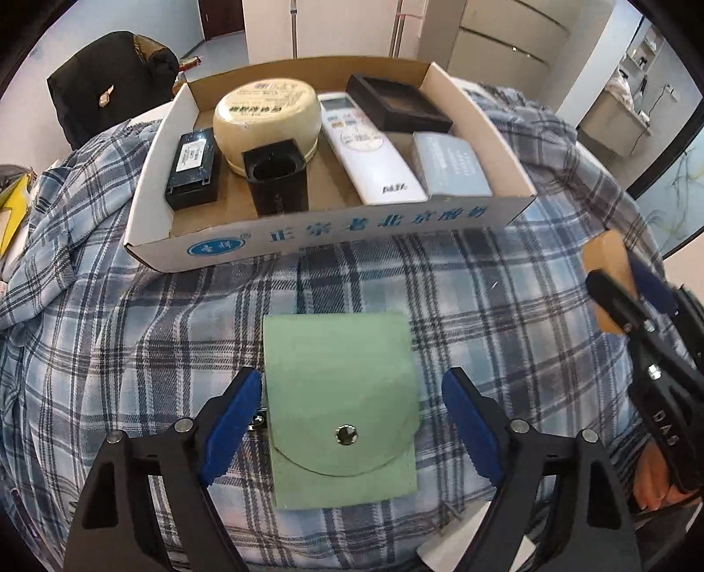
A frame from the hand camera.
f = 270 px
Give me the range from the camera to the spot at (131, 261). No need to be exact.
14 centimetres
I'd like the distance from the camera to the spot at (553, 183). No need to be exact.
20 centimetres
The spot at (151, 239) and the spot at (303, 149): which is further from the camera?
the spot at (303, 149)
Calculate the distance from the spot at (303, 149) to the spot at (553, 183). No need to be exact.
24 centimetres
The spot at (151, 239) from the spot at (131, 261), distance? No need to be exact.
4 centimetres
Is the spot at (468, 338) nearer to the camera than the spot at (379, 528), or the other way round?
the spot at (379, 528)
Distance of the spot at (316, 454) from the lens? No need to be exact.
10 centimetres
